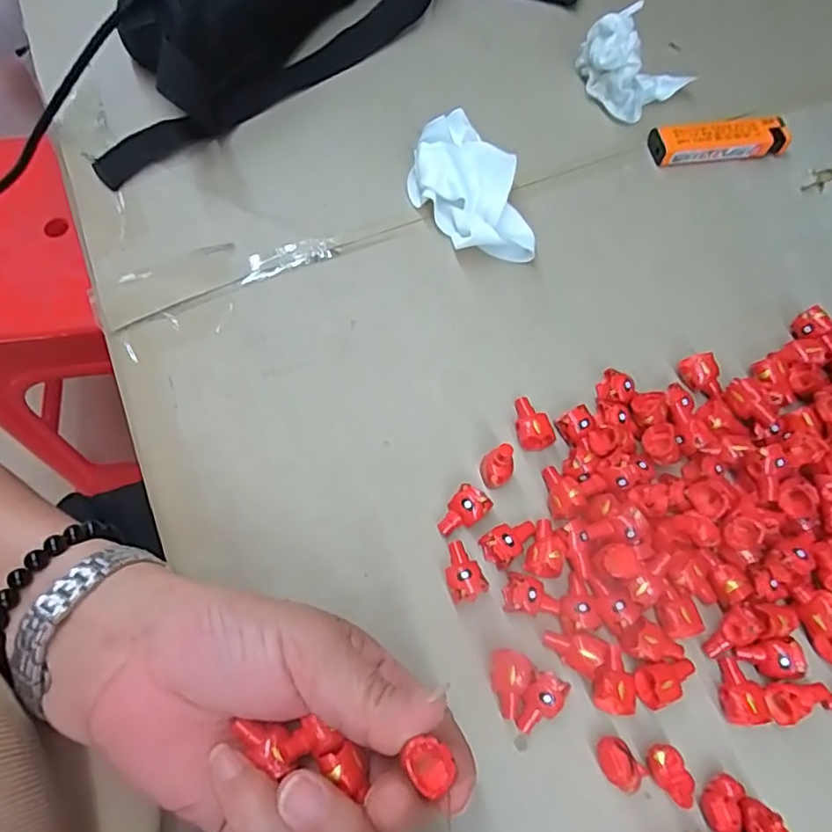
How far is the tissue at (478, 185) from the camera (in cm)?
32.1
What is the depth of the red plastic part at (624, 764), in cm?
23.4
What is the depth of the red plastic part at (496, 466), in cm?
26.9
